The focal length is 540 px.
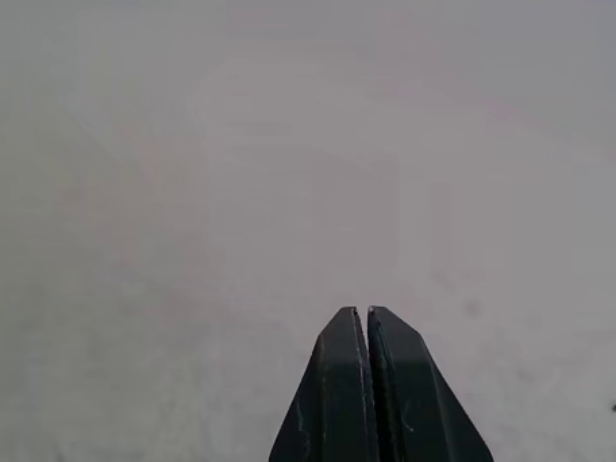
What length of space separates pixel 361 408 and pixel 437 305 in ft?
0.47

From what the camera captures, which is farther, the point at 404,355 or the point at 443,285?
the point at 443,285

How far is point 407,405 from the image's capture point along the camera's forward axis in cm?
7.2

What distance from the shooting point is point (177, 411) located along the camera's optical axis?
0.548 ft

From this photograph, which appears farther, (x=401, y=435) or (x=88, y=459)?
(x=88, y=459)

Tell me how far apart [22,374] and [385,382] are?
0.14 meters

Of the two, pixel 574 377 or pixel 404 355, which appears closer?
pixel 404 355

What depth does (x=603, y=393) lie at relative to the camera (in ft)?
0.59

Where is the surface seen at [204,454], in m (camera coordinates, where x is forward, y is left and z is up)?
(0.157, 0.031, -0.067)

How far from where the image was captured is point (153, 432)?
0.16 metres

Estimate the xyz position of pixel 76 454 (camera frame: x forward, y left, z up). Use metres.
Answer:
(0.154, 0.068, -0.066)

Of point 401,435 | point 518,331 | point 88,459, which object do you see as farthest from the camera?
point 518,331

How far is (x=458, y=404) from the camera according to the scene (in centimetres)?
7.5

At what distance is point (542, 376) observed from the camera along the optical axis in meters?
0.18

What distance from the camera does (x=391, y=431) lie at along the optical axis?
70 mm

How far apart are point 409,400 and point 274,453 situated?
0.02 meters

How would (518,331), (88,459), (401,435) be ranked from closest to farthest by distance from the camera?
(401,435), (88,459), (518,331)

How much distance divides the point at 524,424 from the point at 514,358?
2.7 cm

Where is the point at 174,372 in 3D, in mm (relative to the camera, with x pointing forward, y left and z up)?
(177, 45, -47)

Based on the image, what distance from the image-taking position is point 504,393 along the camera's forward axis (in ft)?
0.59

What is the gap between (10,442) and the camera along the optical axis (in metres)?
0.15

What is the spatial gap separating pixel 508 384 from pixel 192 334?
11.2 centimetres

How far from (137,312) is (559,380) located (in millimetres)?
153
